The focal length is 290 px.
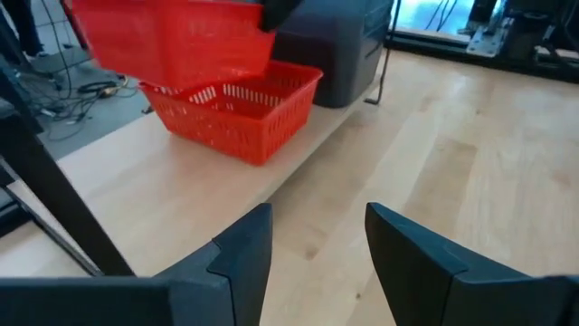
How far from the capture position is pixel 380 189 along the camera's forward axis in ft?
1.045

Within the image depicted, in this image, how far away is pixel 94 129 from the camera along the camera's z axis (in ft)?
6.778

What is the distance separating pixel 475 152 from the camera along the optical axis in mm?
362

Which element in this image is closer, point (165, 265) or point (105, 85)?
point (165, 265)

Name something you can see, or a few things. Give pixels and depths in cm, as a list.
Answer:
- red basket (172, 41): 17.4 cm

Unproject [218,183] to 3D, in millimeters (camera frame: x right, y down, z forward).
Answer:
(-66, 15, 263)

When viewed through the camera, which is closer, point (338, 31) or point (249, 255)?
point (249, 255)

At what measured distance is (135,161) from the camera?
288 millimetres

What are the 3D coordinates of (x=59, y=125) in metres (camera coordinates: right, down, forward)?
(-1.701, -0.297, 2.117)

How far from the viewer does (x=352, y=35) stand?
0.297 m

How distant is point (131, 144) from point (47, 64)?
10.599 ft

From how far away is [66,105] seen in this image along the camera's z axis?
233.7 cm

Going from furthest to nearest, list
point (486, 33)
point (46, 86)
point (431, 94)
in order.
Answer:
point (46, 86) → point (486, 33) → point (431, 94)

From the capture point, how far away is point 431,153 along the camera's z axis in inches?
14.34

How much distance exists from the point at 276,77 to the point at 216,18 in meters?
0.147

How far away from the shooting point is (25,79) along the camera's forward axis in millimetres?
2615

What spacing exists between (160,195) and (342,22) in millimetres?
238

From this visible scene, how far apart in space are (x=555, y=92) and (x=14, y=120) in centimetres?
65.8
